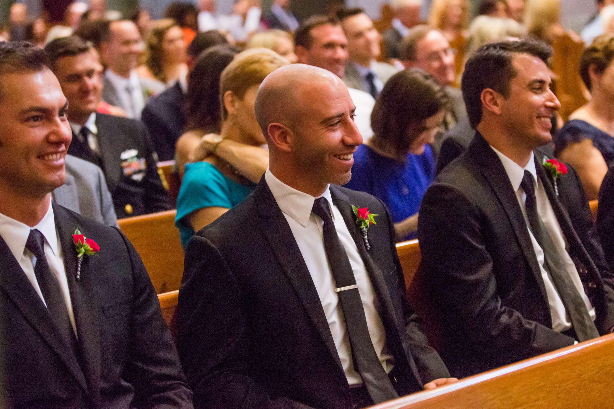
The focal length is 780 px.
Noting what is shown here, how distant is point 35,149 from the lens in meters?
1.87

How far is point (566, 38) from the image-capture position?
7.45 metres

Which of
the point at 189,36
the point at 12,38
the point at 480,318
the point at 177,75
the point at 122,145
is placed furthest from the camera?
the point at 12,38

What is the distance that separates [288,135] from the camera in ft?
7.33

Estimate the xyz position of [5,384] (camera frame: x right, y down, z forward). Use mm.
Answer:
(-672, 401, 1767)

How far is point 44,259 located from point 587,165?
9.52 ft

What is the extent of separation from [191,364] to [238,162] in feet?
3.03

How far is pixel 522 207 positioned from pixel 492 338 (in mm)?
480

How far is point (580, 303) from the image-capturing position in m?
2.58

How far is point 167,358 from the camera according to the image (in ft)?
6.75

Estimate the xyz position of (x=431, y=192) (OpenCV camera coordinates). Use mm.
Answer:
(409, -40, 2570)

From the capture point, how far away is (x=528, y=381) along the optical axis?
1761 millimetres

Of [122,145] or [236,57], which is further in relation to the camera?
[122,145]

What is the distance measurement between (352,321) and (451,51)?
361 centimetres

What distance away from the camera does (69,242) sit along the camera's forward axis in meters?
1.95

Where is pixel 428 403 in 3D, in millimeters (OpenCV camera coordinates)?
(251, 412, 1619)

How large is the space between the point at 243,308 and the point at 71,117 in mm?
2050

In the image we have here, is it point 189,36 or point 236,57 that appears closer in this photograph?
point 236,57

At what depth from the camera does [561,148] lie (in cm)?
406

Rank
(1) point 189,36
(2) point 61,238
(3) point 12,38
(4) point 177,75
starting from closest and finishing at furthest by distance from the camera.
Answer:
1. (2) point 61,238
2. (4) point 177,75
3. (1) point 189,36
4. (3) point 12,38

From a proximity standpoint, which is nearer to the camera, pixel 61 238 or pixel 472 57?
pixel 61 238

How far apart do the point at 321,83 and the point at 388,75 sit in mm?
3930

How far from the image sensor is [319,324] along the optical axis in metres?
2.10
